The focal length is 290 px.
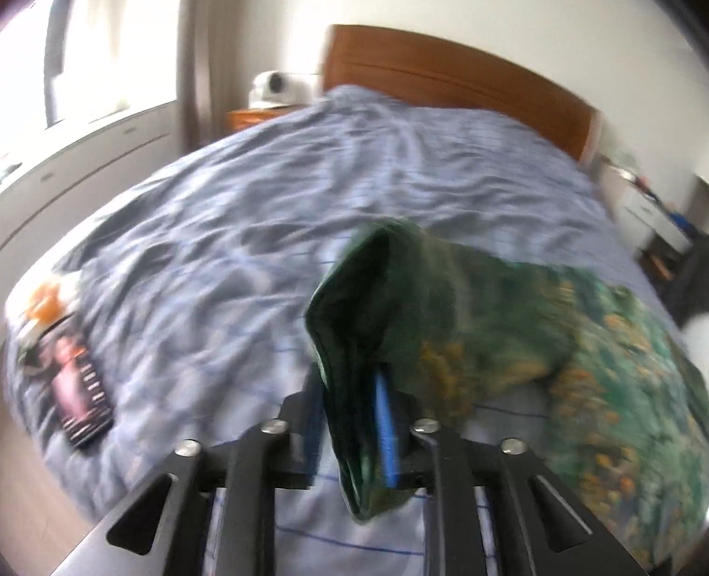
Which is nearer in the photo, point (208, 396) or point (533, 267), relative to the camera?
point (208, 396)

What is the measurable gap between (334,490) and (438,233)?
42.0 cm

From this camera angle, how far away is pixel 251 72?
5.488 ft

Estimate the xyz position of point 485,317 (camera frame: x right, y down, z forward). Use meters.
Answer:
(0.158, 0.034, 0.319)

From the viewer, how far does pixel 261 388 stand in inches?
9.50

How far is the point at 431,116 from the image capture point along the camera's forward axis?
132.9cm

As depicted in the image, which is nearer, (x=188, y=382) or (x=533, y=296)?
(x=188, y=382)

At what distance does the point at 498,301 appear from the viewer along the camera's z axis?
13.62 inches

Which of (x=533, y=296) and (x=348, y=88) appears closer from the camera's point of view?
(x=533, y=296)

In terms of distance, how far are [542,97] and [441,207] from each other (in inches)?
61.92

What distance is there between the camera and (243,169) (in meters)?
0.555

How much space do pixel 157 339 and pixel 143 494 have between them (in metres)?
0.259

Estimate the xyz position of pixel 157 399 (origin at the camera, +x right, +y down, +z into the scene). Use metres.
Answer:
(-0.181, 0.101, 0.203)

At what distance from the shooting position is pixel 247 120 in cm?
154.2

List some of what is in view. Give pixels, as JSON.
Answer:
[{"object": "dark booklet", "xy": [78, 391]}]

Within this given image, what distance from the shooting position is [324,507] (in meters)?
0.173

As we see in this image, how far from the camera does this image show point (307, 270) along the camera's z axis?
369 millimetres

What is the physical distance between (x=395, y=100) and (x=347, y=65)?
1.365 ft
